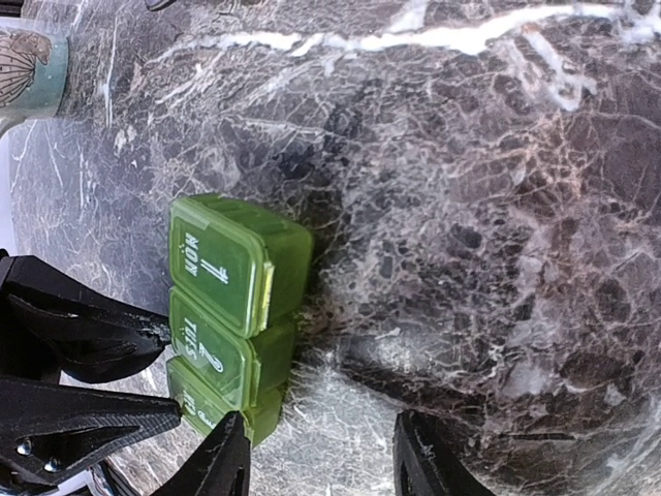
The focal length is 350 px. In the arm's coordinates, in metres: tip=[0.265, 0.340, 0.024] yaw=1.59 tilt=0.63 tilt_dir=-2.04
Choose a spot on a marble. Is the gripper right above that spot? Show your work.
Marble: at (465, 149)
Going straight down, the gripper lands at: (346, 404)
Gap right in the picture ≈ 0.031 m
Gap up in the picture ≈ 0.076 m
Picture right, in the arm's axes = (cos(yaw), sin(yaw)) = (cos(1.59), sin(1.59)) = (-0.019, 1.000)
Picture up, in the arm's axes = (-sin(yaw), cos(yaw)) = (-1.000, -0.019)
Move = gap right × picture right + gap up × picture up = 0.031 × (-0.019, 1.000) + 0.076 × (-1.000, -0.019) = (-0.077, 0.030) m
Target = tip + move = (0.265, 0.340) + (-0.077, 0.030) = (0.188, 0.370) m
Distance to move = √((-0.077)² + 0.030²) = 0.083 m
Lined up (within 0.02 m)? 0.083 ≥ 0.02, so no
